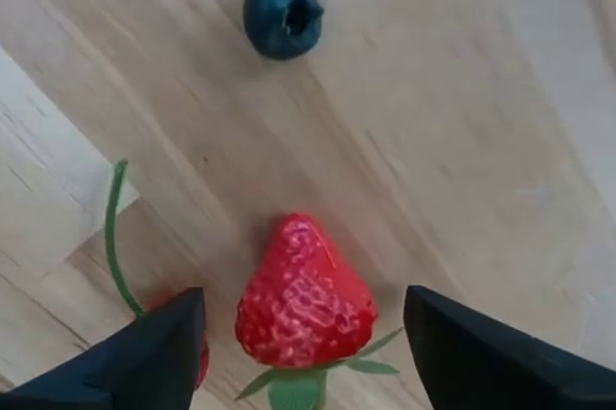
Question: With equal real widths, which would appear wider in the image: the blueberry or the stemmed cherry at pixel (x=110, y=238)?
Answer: the blueberry

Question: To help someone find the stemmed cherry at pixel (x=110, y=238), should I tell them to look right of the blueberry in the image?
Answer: no

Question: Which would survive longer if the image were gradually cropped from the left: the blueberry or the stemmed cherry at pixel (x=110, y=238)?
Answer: the blueberry

